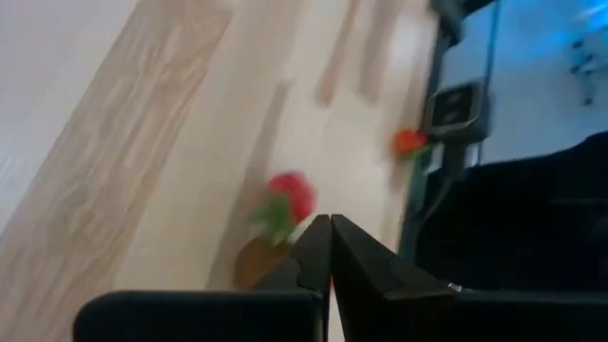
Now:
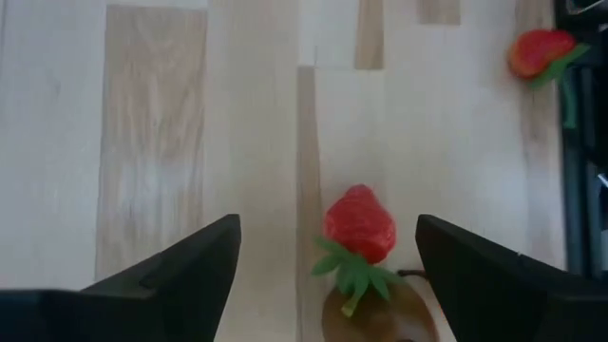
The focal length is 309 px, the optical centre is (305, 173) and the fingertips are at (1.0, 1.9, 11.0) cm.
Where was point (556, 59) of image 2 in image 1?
[415, 149]
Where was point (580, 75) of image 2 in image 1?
[423, 168]
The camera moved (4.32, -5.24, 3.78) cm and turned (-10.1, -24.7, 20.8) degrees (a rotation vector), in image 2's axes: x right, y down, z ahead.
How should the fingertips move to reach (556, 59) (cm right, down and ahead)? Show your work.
Same point in image 1: (415, 149)
Lens distortion: small
With the camera's turn undone = (415, 149) rotated by (10.1, 24.7, -20.8) degrees = (578, -5)
Disparity in y = -5 - 59 = -64 px
Pixels from centre = -5 - 173 = -178 px
Depth = (focal length * move down - pixels from centre * move ahead) / disparity = (309 * (-5.24) - (-178) * 3.78) / (-64) = (-1619.16 - (-672.84)) / (-64) = -946.32 / (-64) = 14.8 cm
Right of the camera ≈ 12.2 cm
Down from the camera ≈ -5.6 cm
From the fingertips = (right, down, depth) - fingertips = (12.2, -5.6, 14.8) - (1.0, 1.9, 11.0) = (11.2, -7.5, 3.8) cm
Would closing now pinch that exact spot? no
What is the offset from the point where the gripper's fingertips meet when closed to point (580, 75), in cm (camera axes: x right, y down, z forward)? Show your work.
Same point in image 1: (423, 168)
Lens distortion: small
With the camera's turn undone = (423, 168) rotated by (10.1, 24.7, -20.8) degrees = (600, 14)
Disparity in y = 14 - 75 = -61 px
Pixels from centre = 14 - 173 = -159 px
Depth = (focal length * move down - pixels from centre * move ahead) / disparity = (309 * (-5.24) - (-159) * 3.78) / (-61) = (-1619.16 - (-601.02)) / (-61) = -1018.14 / (-61) = 16.7 cm
Right of the camera ≈ 15.1 cm
Down from the camera ≈ -5.4 cm
From the fingertips = (right, down, depth) - fingertips = (15.1, -5.4, 16.7) - (1.0, 1.9, 11.0) = (14.1, -7.3, 5.7) cm
Would closing now pinch that exact spot? no
